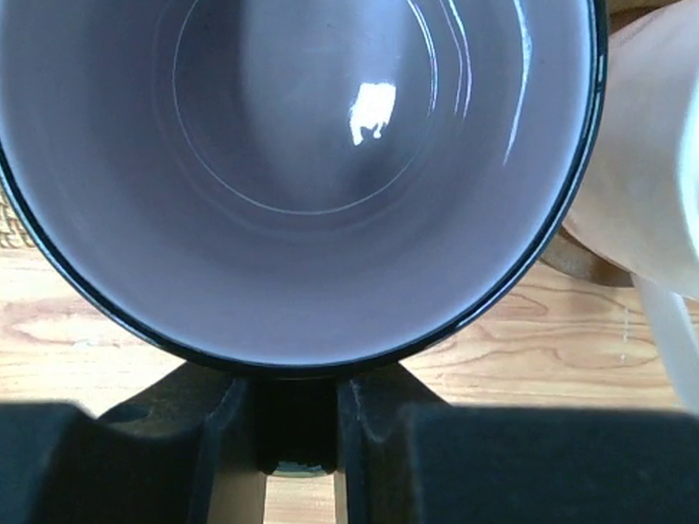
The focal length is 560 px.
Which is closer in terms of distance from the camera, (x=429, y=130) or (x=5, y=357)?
(x=429, y=130)

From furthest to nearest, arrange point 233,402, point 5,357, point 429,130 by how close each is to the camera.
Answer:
point 5,357 → point 429,130 → point 233,402

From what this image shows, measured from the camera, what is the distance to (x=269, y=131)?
0.122 m

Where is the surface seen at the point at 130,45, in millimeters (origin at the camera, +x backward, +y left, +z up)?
(-103, 42, 41)

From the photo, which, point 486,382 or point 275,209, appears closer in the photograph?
point 275,209

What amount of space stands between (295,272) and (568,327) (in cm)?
15.7

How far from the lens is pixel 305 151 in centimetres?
12.3

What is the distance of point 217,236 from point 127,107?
0.030m

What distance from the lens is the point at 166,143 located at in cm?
11.2

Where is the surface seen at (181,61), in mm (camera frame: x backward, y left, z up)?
(-115, 36, 43)

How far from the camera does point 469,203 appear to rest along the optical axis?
9.9 cm

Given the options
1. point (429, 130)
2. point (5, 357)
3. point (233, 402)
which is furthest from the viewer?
point (5, 357)

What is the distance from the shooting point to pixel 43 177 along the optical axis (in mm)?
83

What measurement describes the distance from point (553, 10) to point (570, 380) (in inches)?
7.08

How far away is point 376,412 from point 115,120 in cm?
7.0

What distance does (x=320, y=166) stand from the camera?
4.83 inches

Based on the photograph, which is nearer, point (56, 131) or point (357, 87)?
point (56, 131)

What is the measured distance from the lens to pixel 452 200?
103mm

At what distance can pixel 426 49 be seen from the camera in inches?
4.51

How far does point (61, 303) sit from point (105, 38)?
0.467 feet

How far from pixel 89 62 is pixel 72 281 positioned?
0.040 metres

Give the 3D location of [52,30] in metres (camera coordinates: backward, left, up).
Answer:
(-0.085, 0.047, 0.037)

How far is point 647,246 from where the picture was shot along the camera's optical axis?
140 mm
